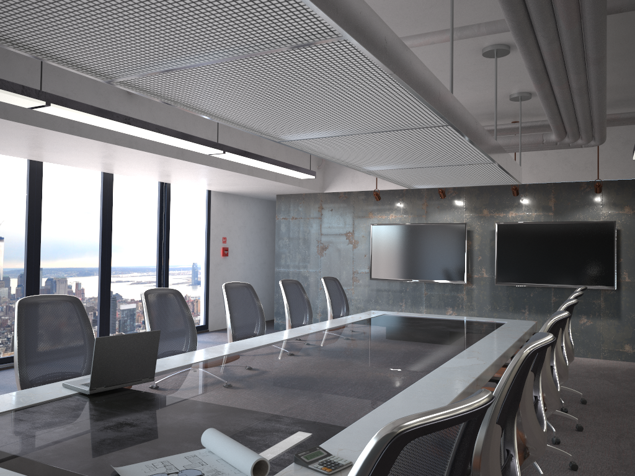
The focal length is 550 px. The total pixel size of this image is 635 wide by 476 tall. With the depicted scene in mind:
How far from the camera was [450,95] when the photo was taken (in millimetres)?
3510

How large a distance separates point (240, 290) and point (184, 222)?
467 cm

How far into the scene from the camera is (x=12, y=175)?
6765 mm

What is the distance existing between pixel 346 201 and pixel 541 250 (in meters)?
3.32

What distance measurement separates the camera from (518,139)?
6.68 m

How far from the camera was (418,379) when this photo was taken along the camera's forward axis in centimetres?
309

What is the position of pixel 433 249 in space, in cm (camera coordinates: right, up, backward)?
(186, -18, -881)

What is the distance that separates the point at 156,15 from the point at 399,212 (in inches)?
295

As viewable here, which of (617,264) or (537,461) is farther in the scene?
(617,264)

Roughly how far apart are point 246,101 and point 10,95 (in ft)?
5.48

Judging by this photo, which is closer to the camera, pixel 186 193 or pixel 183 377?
pixel 183 377

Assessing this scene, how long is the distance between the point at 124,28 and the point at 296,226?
8.04 meters

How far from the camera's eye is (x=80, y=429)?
7.01 ft

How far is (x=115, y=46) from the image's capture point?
2.34m

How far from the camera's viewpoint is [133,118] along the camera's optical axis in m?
4.53

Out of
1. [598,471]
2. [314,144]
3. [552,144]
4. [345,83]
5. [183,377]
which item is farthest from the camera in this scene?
[552,144]

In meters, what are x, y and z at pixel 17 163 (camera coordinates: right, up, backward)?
(-3.72, 0.92, -6.82)

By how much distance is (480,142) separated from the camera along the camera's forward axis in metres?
4.36

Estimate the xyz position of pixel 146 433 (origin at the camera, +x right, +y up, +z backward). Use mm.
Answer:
(-653, -748, -2101)

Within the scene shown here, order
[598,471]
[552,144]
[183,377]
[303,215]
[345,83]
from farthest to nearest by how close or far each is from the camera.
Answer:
[303,215], [552,144], [598,471], [183,377], [345,83]

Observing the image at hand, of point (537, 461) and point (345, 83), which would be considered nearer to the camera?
point (345, 83)

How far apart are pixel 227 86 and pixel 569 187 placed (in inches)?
260

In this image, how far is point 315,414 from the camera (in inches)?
93.5
